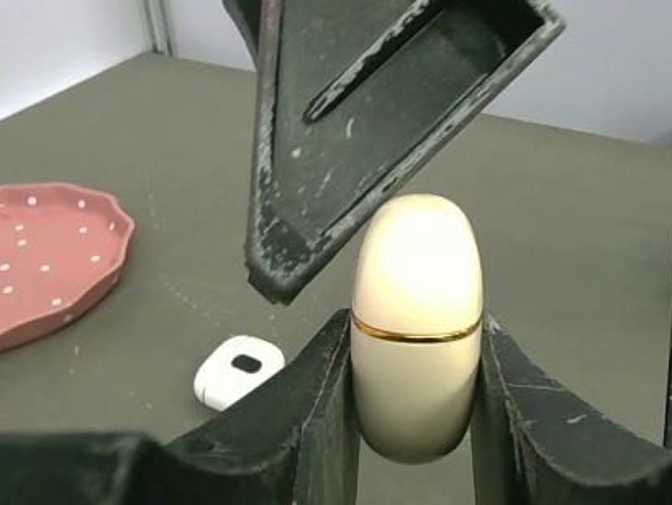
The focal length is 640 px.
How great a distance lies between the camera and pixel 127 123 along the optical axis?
2.383ft

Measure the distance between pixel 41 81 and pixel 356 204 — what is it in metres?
0.790

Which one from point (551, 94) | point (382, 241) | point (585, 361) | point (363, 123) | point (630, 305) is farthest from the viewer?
point (551, 94)

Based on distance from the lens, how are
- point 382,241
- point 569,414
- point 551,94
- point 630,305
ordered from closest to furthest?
point 569,414 < point 382,241 < point 630,305 < point 551,94

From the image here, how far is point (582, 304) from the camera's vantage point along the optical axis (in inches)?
18.20

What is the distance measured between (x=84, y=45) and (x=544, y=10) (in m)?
0.842

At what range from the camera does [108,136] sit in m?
0.701

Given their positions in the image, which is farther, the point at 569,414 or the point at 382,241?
the point at 382,241

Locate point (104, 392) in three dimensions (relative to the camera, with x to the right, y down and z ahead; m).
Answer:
(-0.143, 0.087, 0.417)

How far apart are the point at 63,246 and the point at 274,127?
442 mm

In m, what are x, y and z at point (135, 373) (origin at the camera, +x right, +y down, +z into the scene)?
(-0.127, 0.077, 0.428)

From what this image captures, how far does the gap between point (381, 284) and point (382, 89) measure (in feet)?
0.158

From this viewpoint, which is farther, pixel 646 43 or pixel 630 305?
pixel 646 43

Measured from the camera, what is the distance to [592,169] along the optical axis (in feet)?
2.040

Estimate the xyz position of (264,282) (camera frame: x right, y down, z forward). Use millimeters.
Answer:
(-14, 6, 133)

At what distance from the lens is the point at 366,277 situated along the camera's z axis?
10.9 centimetres

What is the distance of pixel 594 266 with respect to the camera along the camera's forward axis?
1.635 feet

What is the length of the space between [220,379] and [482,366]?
30.1 cm

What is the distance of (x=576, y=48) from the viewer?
701mm

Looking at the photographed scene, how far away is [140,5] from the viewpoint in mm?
919

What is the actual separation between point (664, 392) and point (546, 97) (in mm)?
452

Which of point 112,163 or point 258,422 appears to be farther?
point 112,163

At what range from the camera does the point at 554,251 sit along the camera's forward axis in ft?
1.689
